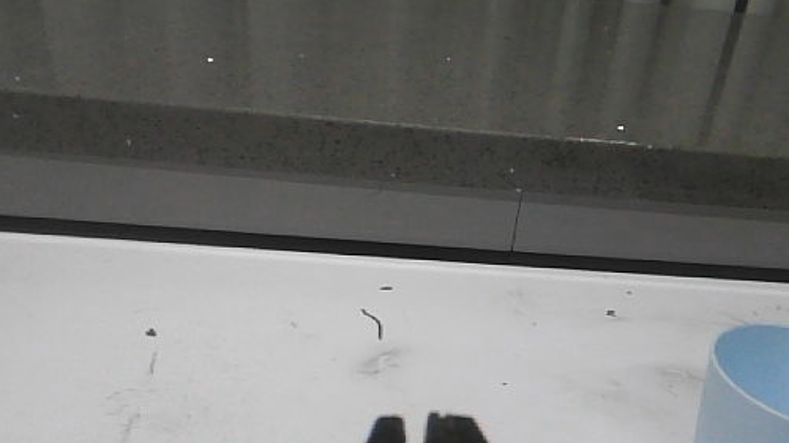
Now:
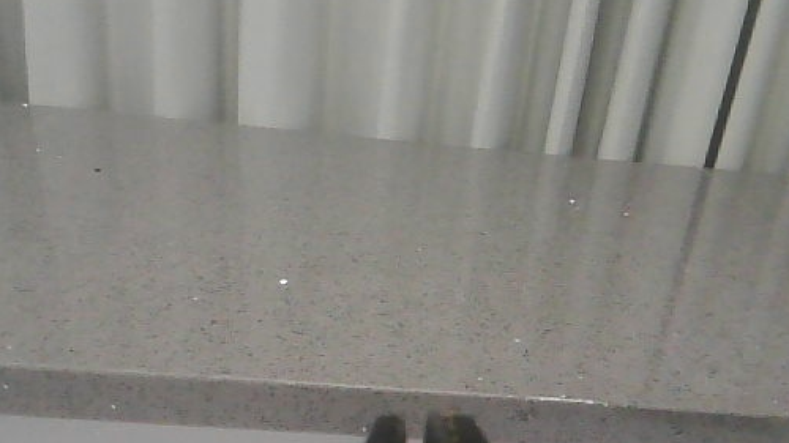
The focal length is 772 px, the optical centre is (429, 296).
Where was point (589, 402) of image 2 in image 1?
[632, 144]
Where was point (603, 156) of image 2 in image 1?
[629, 0]
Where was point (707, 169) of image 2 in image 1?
[738, 13]
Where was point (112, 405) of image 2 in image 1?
[127, 141]
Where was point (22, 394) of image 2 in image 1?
[31, 125]
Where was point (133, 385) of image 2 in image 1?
[148, 116]
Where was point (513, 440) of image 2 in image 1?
[550, 190]
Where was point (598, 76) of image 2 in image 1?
out of view
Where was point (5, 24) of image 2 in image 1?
out of view
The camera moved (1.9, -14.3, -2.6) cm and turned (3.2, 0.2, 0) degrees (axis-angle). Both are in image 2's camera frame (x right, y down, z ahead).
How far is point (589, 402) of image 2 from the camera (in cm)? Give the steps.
Same point in image 1: (632, 144)
Lens distortion: small
Corrected for the turn = (632, 144) rotated by (-3.2, -0.2, 0) degrees = (627, 188)
Parallax in y = 188 - 402 = -214 px
Pixels from centre = 188 - 296 = -108 px
Depth = (focal length × move down - pixels from centre × move ahead) / parallax = (772 × (-14.3) - (-108) × (-2.6)) / (-214) = (-11039.6 - 280.8) / (-214) = -11320.4 / (-214) = 52.9 cm
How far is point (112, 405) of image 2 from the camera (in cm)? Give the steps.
Same point in image 1: (127, 141)
Lens distortion: small
Corrected for the turn = (127, 141) rotated by (-3.2, -0.2, 0) degrees = (127, 185)
Parallax in y = 185 - 405 = -220 px
Pixels from centre = 185 - 296 = -111 px
Depth = (focal length × move down - pixels from centre × move ahead) / parallax = (772 × (-14.3) - (-111) × (-2.6)) / (-220) = (-11039.6 - 288.6) / (-220) = -11328.2 / (-220) = 51.5 cm
